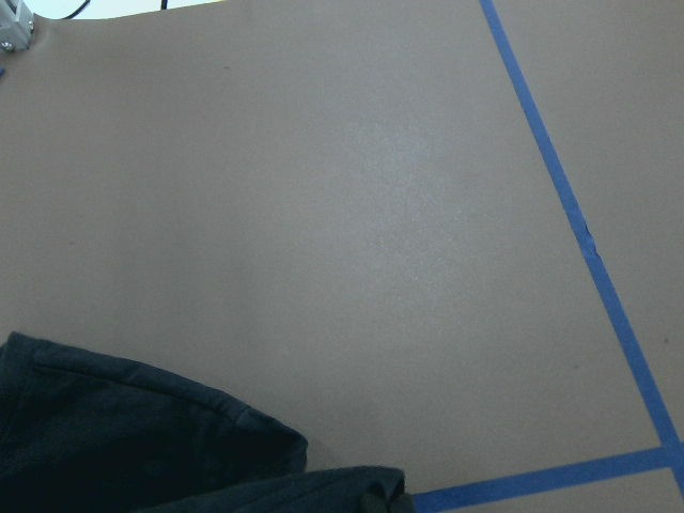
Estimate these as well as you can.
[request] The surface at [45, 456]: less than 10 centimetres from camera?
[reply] no
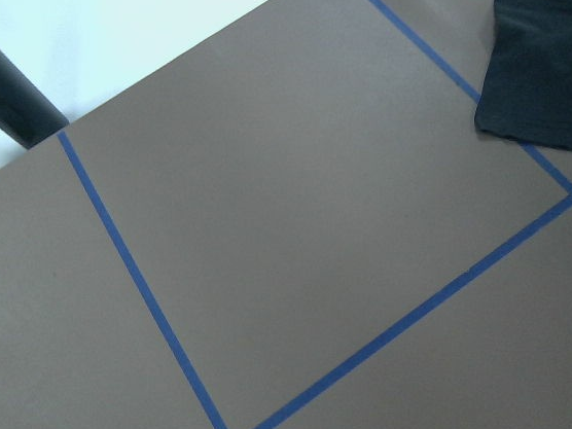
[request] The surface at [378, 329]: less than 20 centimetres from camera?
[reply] no
